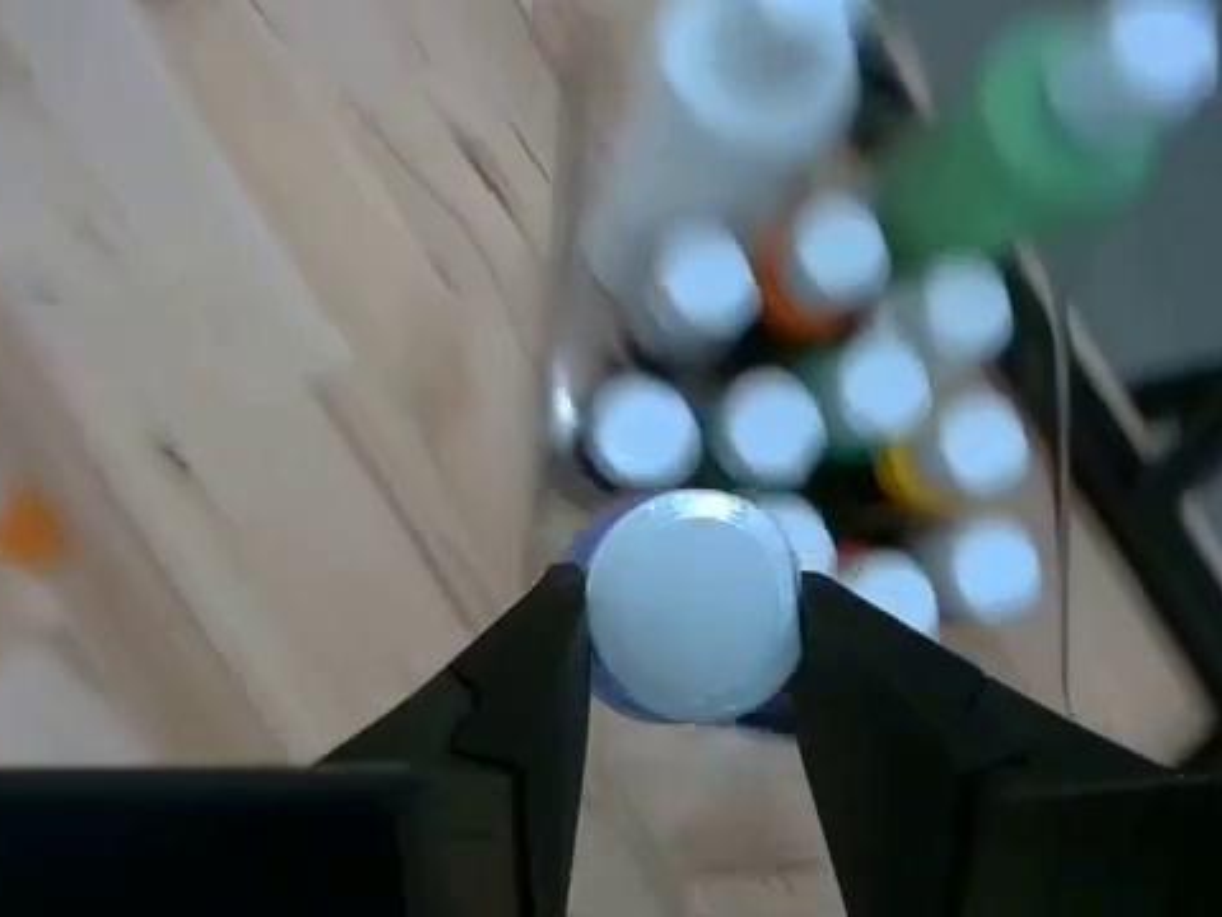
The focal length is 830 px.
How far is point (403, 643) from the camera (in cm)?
30.2
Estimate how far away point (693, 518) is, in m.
0.098
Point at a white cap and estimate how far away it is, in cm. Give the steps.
Location: (691, 574)
Edge pixels: (692, 492), (692, 719)
Apparent span = 719 - 492 = 227 px
Physical span ~ 2.7 cm
Distance from the camera = focal length * physical span / apparent span = 830 * 2.7 / 227 = 9.9 cm
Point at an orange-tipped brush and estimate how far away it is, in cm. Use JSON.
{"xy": [16, 538], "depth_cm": 28.2}
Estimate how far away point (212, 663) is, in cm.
29.0
